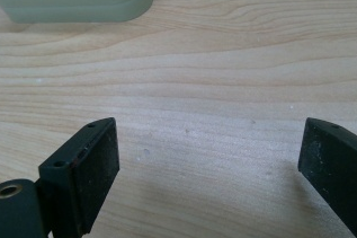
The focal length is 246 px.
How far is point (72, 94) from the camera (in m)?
0.148
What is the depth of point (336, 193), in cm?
7.6
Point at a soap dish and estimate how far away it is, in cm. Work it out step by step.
Location: (71, 3)
Edges: (0, 5), (150, 5)
Apparent size = 150 - 0 = 150 px
True size: about 11.2 cm
Distance from the camera = focal length * true size / apparent size = 246 * 11.2 / 150 = 18.4 cm
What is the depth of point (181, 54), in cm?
15.1
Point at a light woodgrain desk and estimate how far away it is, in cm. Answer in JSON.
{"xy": [243, 60], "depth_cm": 14.2}
